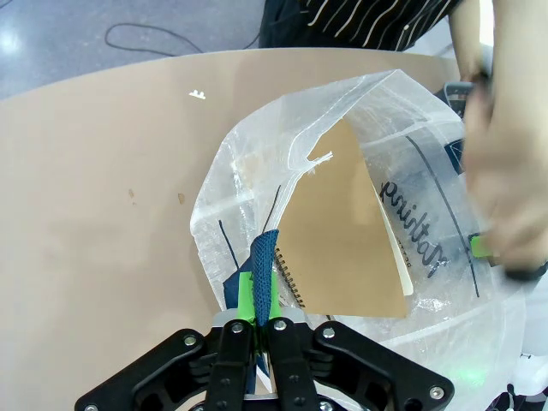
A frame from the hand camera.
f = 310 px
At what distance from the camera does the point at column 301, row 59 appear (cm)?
43.2 centimetres
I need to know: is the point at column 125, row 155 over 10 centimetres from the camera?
yes
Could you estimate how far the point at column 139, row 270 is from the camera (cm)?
32.8 centimetres
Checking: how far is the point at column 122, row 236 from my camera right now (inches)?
12.8 inches
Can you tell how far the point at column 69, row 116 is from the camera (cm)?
31.0 centimetres
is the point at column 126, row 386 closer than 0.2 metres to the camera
yes
